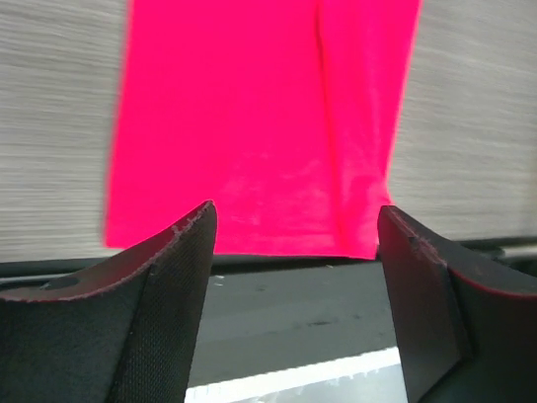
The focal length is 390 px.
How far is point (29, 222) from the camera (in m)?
0.256
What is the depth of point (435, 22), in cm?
37.2
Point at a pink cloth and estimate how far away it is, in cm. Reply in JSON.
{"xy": [271, 35], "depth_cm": 30.2}
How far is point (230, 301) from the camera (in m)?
0.332
